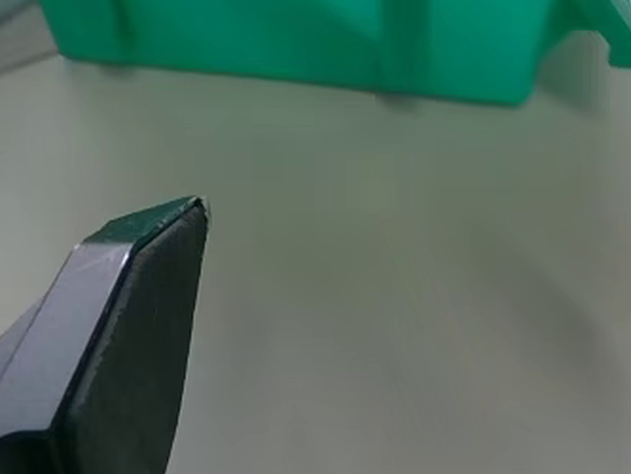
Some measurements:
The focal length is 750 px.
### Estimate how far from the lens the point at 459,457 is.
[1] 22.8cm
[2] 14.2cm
2

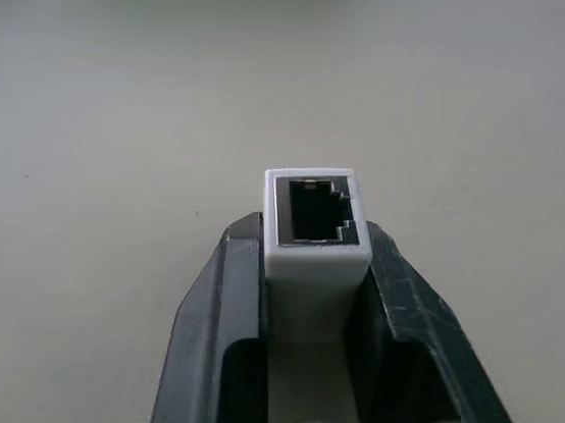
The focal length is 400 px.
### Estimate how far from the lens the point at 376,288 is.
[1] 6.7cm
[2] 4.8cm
1

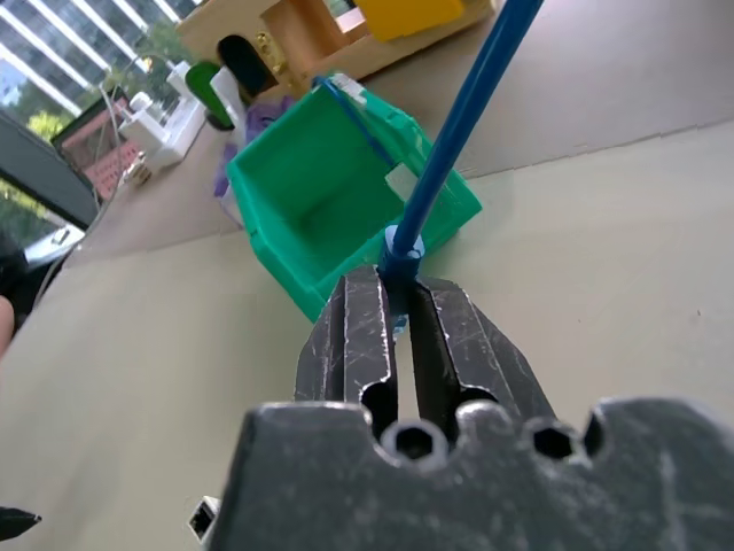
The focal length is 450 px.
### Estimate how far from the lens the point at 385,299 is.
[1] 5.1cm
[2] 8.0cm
2

